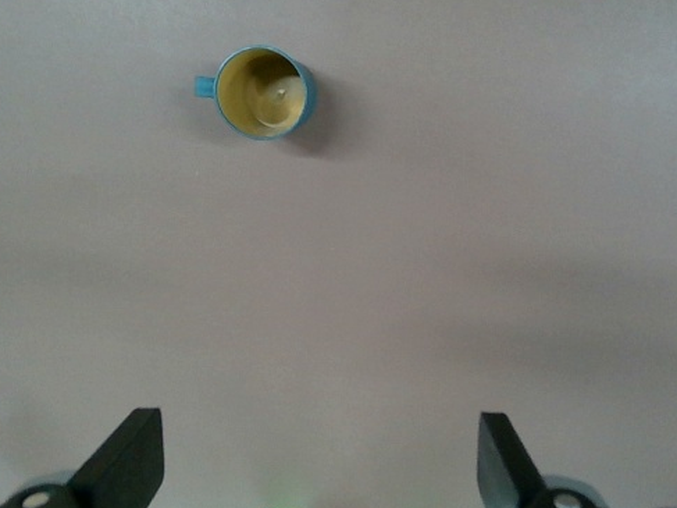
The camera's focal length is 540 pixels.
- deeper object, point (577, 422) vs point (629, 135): point (577, 422)
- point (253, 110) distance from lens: 22.4 in
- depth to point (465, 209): 22.8 in
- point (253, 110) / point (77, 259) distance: 10.8 in
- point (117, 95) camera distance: 22.8 in
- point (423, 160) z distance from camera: 22.4 in
